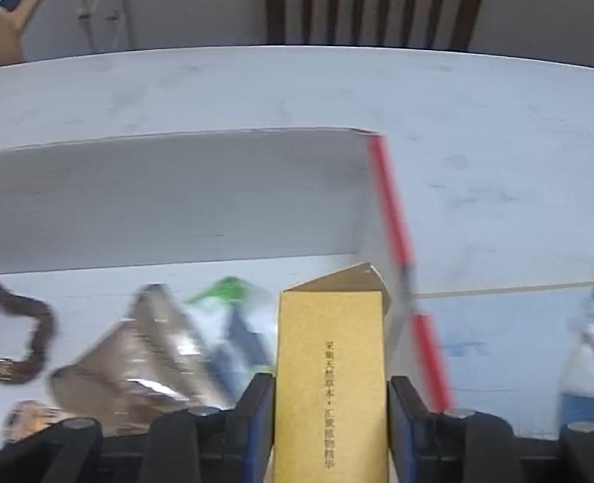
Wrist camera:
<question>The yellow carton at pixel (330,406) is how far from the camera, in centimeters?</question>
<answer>14.6 cm</answer>
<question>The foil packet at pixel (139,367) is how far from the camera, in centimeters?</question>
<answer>28.4 cm</answer>
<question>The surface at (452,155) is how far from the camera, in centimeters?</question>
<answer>47.0 cm</answer>
